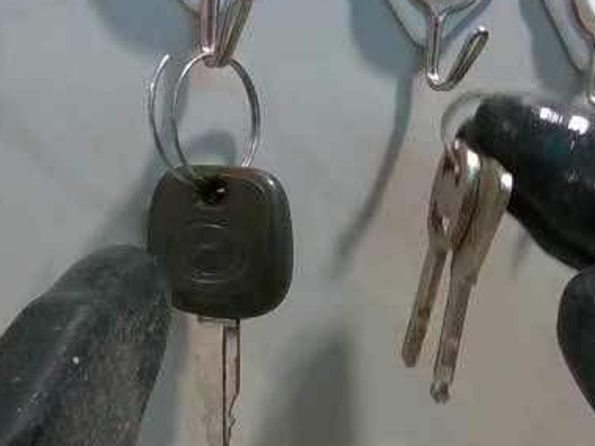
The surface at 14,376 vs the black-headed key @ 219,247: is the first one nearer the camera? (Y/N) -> Y.
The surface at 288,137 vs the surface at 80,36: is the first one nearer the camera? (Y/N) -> N.
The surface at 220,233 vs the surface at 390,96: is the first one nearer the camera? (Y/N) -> Y.
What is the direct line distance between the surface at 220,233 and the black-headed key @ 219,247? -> Roughly 0.3 cm.
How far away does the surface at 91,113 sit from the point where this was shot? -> Roughly 13.4 cm.
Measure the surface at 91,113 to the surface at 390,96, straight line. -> Roughly 7.7 cm.
